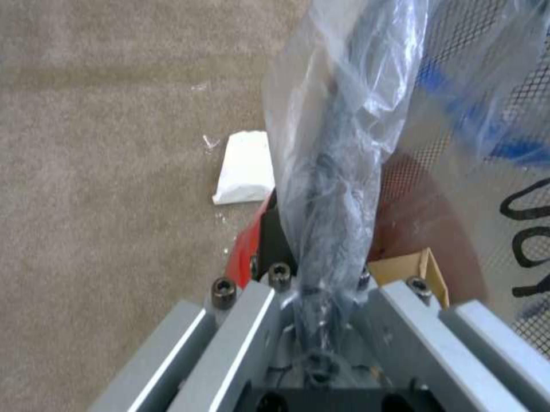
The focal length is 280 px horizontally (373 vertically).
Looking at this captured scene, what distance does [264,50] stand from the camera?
70.5cm

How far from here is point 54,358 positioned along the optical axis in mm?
418

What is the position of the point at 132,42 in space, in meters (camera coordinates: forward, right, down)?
(0.622, -0.313, -0.273)

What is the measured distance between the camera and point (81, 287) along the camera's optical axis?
1.493ft

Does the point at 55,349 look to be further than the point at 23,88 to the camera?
No

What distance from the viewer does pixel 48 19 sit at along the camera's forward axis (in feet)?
1.940

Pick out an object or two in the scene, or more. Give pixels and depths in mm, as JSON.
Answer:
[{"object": "white tissue", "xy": [245, 168], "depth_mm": 539}]

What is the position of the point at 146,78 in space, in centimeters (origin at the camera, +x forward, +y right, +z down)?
(60.2, -27.0, -20.6)

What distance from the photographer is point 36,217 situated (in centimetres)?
47.1

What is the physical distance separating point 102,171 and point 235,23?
41.8 cm

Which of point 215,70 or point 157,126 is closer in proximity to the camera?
point 157,126

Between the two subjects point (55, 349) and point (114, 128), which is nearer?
point (55, 349)

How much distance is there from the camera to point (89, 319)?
44.4 centimetres

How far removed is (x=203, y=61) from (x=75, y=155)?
1.001 feet

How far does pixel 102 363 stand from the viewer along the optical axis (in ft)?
1.409

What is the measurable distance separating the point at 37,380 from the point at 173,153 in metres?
0.342

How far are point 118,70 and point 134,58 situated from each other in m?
0.041

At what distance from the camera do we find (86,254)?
1.544ft
